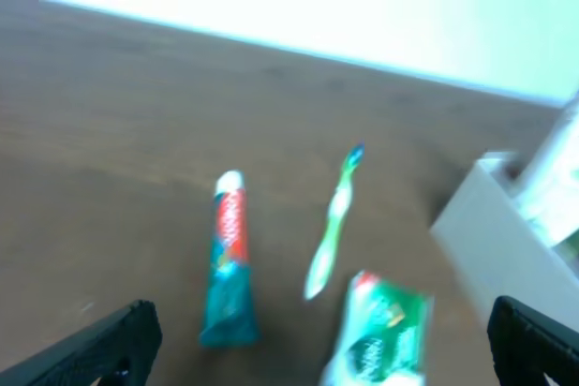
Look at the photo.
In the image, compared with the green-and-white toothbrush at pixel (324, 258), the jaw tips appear lower.
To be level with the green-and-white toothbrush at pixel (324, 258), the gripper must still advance 161 mm.
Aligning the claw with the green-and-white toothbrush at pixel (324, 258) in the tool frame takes 7 mm right and 100 mm down.
